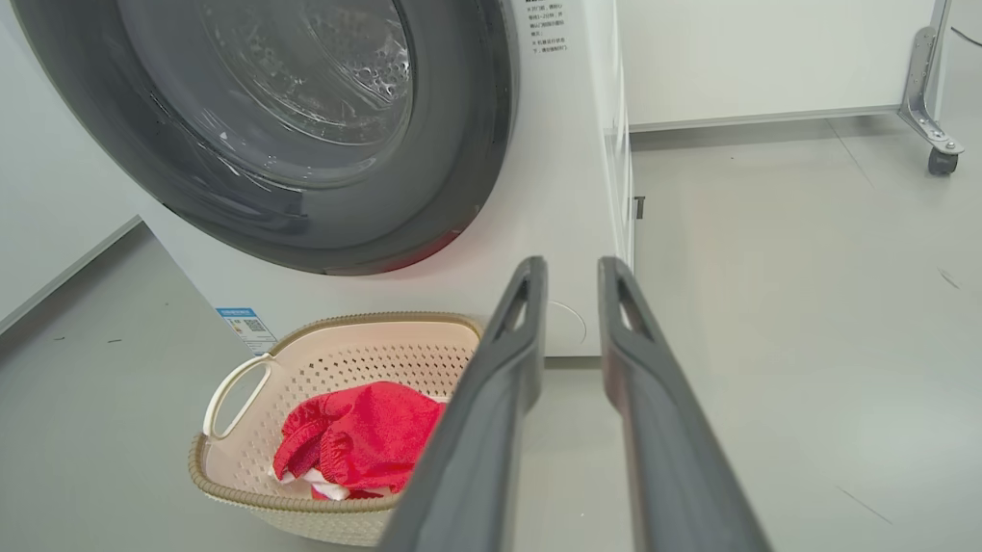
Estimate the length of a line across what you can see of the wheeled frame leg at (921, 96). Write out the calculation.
True size ≈ 23.3 cm
Edge pixels: (912, 53), (940, 175)
Size in the image = √((940 − 912)² + (175 − 53)²) = 125 px
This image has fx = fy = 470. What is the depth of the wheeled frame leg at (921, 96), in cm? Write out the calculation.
Depth = focal length × true size ÷ size in the image = 470 × 23.3 ÷ 125 = 87.6 cm
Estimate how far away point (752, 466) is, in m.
0.488
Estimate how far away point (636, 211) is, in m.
0.901
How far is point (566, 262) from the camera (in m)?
0.505
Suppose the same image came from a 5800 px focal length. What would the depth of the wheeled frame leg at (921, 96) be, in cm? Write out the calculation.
Depth = focal length × true size ÷ size in the image = 5800 × 23.3 ÷ 125 = 1081.1 cm
